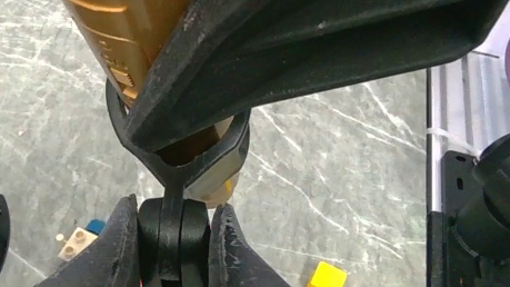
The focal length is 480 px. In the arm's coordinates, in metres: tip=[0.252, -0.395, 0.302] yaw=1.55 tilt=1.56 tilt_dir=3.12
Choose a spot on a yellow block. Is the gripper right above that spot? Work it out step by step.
Yellow block: pixel (328, 279)
Where the gripper would land: (184, 211)
Error right in the picture ≈ 0.127 m
Error up in the picture ≈ 0.098 m (measured in the arm's xy plane; from this camera angle, the point appears below the landing spot)
Picture right, in the arm's axes = (cos(yaw), sin(yaw)) = (cos(1.55), sin(1.55)) = (0.021, 1.000)
Picture up, in the arm's axes = (-sin(yaw), cos(yaw)) = (-1.000, 0.021)
Move = error right · picture right + error up · picture up = 0.127 · (0.021, 1.000) + 0.098 · (-1.000, 0.021) = (-0.095, 0.129) m
Goal = tip + move = (0.252, -0.395) + (-0.095, 0.129) = (0.157, -0.266) m
Distance to move = √((-0.095)² + 0.129²) = 0.160 m
Lined up (within 0.02 m)? 0.160 ≥ 0.02, so no
